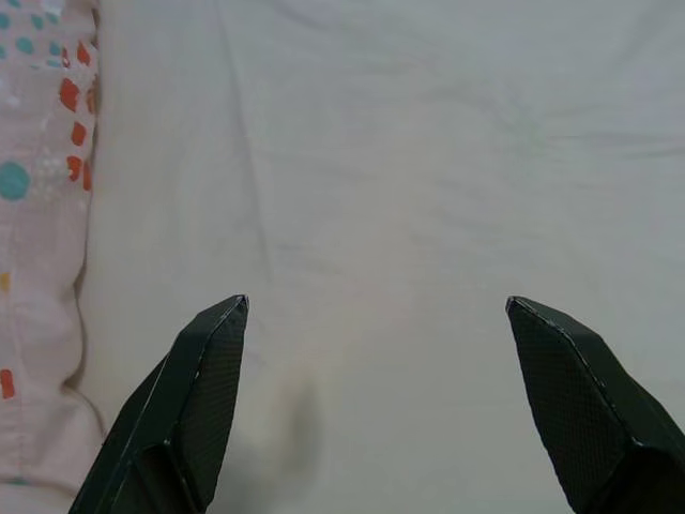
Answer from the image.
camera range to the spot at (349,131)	15.7 inches
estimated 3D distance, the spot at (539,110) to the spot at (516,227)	5.2 inches
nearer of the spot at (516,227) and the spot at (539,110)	the spot at (516,227)
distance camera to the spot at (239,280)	13.1 inches
